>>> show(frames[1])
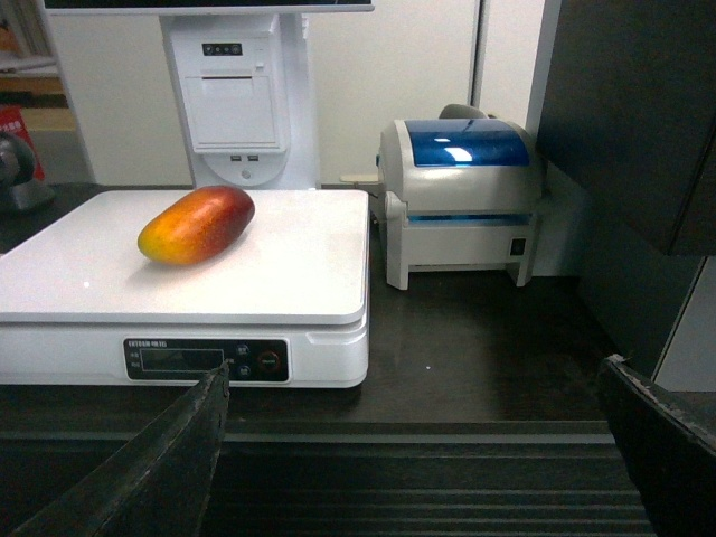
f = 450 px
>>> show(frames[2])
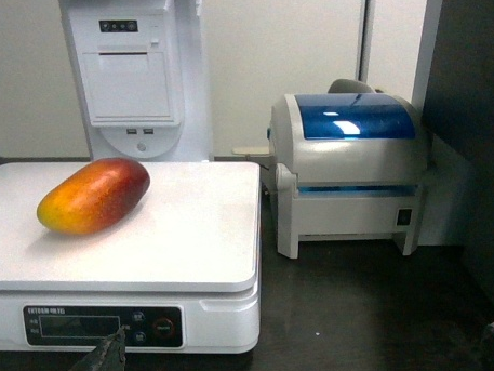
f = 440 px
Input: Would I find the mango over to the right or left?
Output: left
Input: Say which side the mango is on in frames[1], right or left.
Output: left
